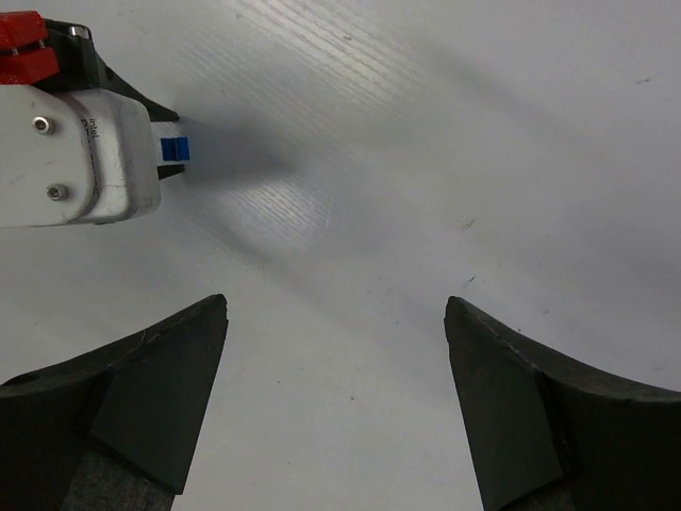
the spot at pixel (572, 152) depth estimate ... 234 millimetres
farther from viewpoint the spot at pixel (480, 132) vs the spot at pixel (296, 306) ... the spot at pixel (296, 306)
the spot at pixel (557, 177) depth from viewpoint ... 239 millimetres
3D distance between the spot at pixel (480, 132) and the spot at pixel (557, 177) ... 51 millimetres
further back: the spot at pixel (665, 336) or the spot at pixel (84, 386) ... the spot at pixel (665, 336)
